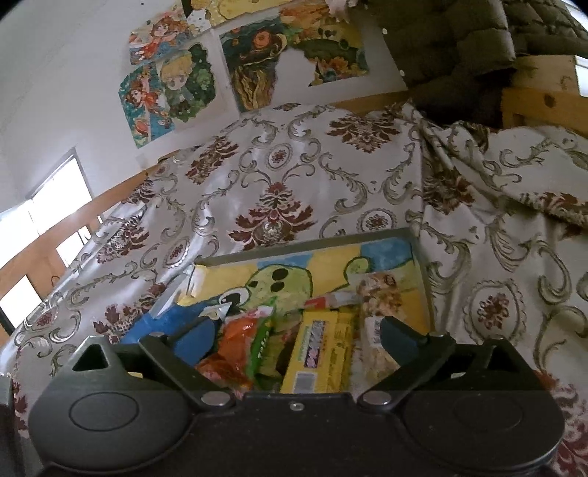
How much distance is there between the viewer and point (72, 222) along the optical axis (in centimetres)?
58.1

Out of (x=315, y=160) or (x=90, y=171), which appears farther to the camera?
(x=90, y=171)

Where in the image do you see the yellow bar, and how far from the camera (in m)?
(323, 352), 0.221 m

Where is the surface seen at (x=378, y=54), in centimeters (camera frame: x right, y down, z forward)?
(30.6, -75.3, 80.4)

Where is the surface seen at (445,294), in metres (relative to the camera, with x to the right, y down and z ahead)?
(0.147, 0.041, 0.243)

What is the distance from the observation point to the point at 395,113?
2.327 feet

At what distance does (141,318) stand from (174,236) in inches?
10.20

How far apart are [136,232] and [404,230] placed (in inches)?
23.16

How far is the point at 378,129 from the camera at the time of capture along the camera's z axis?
1.827 feet

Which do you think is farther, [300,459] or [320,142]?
[320,142]

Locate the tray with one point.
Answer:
[305, 246]

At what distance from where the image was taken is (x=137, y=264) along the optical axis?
508 mm

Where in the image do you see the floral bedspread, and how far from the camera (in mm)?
[279, 191], 554 mm

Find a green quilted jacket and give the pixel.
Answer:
(459, 40)

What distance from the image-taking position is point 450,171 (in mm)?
418

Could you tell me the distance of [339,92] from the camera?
0.911 metres

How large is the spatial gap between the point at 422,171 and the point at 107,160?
148.0cm

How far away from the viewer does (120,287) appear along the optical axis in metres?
0.437

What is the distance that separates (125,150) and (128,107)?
0.229 m

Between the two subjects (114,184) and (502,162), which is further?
(114,184)

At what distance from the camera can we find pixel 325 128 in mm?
597
